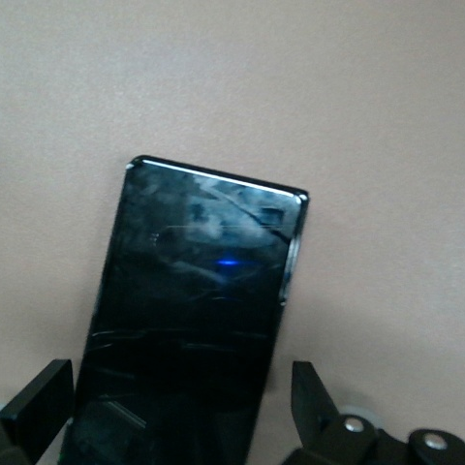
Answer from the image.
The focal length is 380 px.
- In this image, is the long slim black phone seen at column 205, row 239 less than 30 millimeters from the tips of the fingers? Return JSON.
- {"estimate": false}
